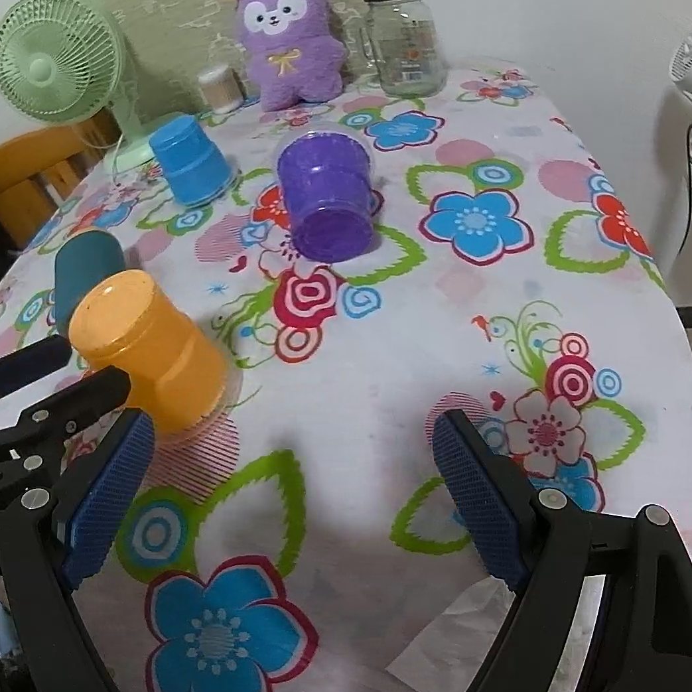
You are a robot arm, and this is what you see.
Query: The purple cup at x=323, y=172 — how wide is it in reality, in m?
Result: Approx. 0.058 m.
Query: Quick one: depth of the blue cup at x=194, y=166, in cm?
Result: Approx. 36.4 cm.
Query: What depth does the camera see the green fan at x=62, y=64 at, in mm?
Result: Approx. 406 mm.
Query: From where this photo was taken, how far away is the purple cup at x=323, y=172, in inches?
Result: Approx. 10.0 in.
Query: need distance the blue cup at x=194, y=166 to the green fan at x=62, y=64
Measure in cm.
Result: Approx. 28.4 cm.
